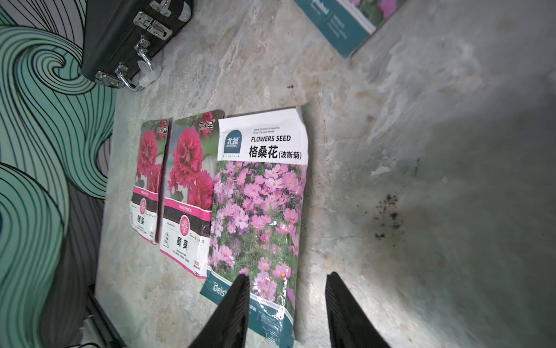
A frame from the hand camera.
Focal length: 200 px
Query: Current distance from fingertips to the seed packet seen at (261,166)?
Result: 96 millimeters
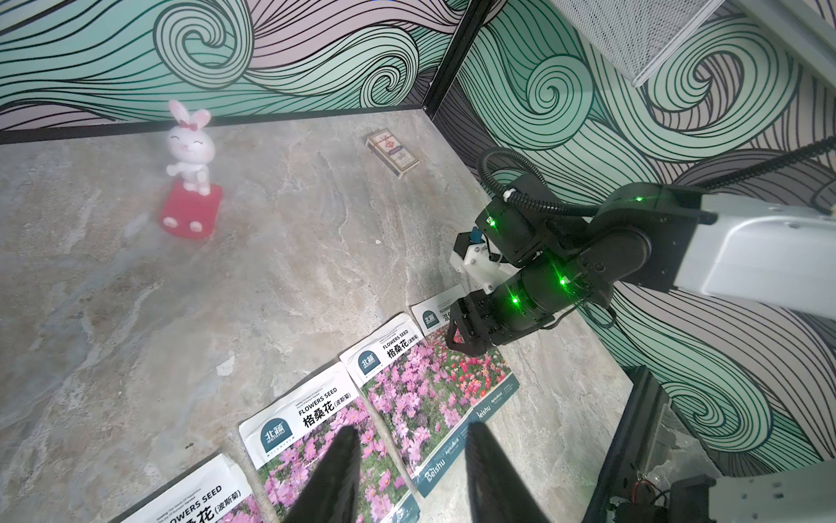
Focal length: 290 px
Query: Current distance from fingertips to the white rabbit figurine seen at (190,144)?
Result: 355 millimeters
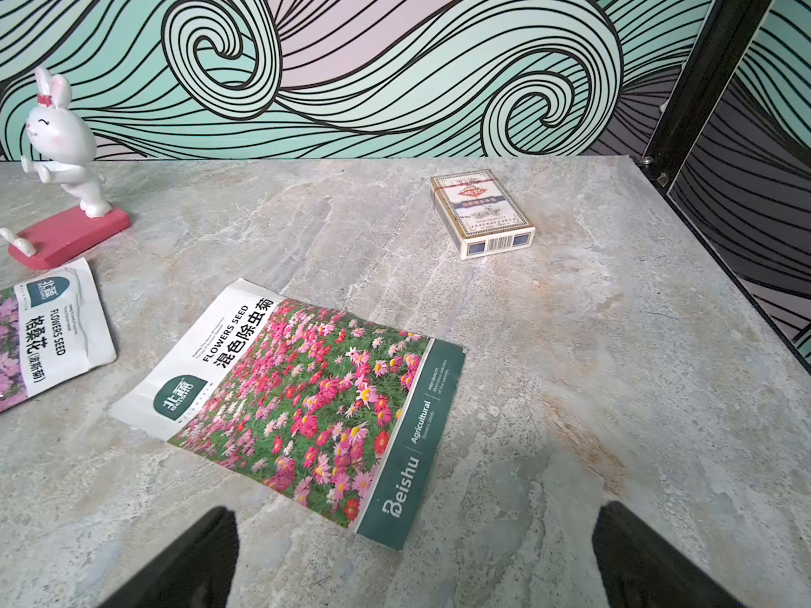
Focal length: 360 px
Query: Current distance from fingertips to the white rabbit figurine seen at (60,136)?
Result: 349 millimeters
